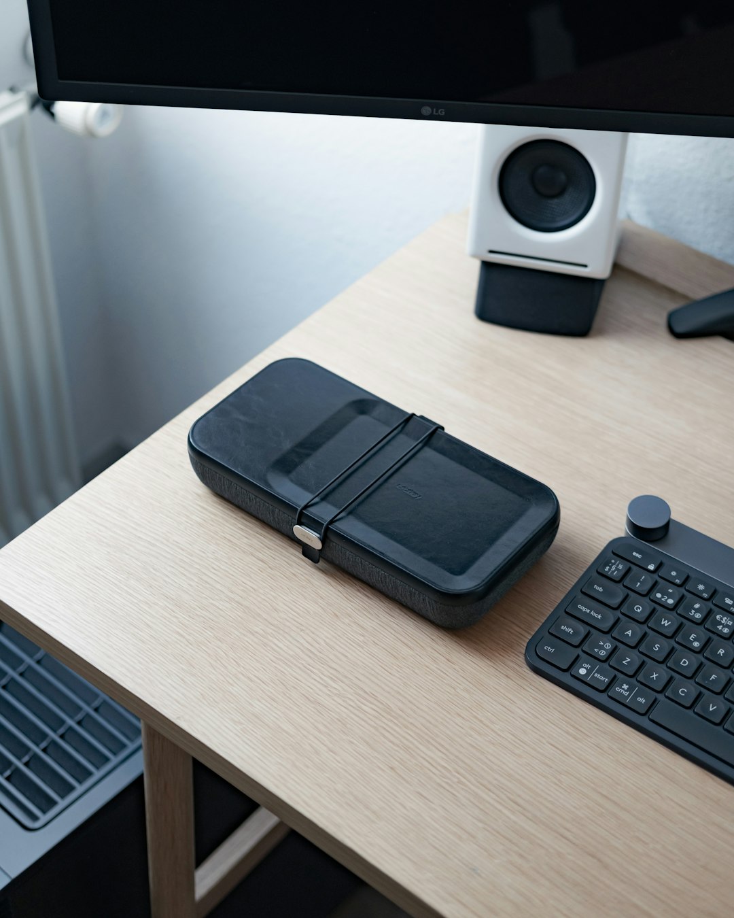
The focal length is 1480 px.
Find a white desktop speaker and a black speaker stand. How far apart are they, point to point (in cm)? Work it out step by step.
White desktop speaker: pixel (544, 224), depth: about 109.4 cm
Black speaker stand: pixel (537, 299), depth: about 110.9 cm
Difference across the image: about 5.4 cm
Depth difference = 110.9 - 109.4 = 1.5 cm
Distance = sqrt(difference across the image^2 + depth difference^2) = sqrt(5.4^2 + 1.5^2) = 5.6 cm
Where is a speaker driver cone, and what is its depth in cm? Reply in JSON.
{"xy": [547, 185], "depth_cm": 108.5}
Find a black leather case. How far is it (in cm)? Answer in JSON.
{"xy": [400, 508], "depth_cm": 94.5}
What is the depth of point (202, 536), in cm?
96.8
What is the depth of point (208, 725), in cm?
87.5
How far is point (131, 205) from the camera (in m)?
1.61
